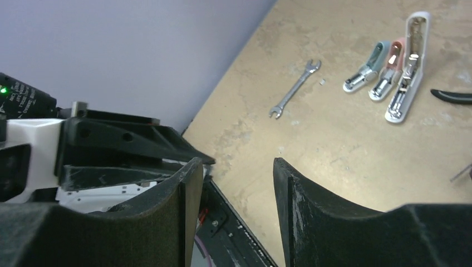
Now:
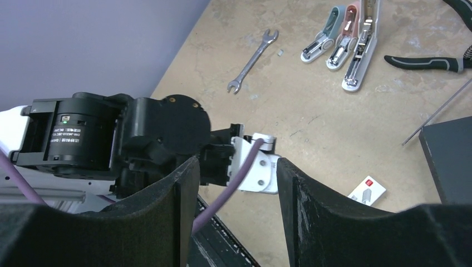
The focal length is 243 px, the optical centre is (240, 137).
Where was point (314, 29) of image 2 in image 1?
[357, 60]
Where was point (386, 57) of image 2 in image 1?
[432, 90]
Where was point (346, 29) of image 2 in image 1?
[391, 62]
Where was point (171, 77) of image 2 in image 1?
[216, 100]
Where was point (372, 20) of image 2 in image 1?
[418, 56]
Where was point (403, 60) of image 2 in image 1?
[452, 95]
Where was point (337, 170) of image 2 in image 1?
[379, 201]
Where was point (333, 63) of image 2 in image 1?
[376, 94]
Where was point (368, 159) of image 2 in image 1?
[413, 192]
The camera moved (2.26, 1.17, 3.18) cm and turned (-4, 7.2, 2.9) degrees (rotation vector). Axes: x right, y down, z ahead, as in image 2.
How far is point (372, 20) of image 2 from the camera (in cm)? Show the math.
Match in image 1: (418, 56)
Lens distortion: small
With the camera's turn undone = (418, 56) rotated by (4, -7.2, -2.9) degrees = (374, 36)
Shift in y = 36 - 20 = 16 px
Pixels from centre = 36 - 137 = -101 px
Depth = (focal length * move down - pixels from centre * move ahead) / shift = (243 * 1.17 - (-101) * 3.18) / 16 = (284.31 - (-321.18)) / 16 = 605.49 / 16 = 37.8 cm
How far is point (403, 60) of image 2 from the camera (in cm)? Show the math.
Match in image 1: (452, 95)
Lens distortion: small
With the camera's turn undone = (452, 95) rotated by (4, -7.2, -2.9) degrees = (403, 73)
Shift in y = 73 - 60 = 13 px
Pixels from centre = 73 - 137 = -64 px
Depth = (focal length * move down - pixels from centre * move ahead) / shift = (243 * 1.17 - (-64) * 3.18) / 13 = (284.31 - (-203.52)) / 13 = 487.83 / 13 = 37.5 cm
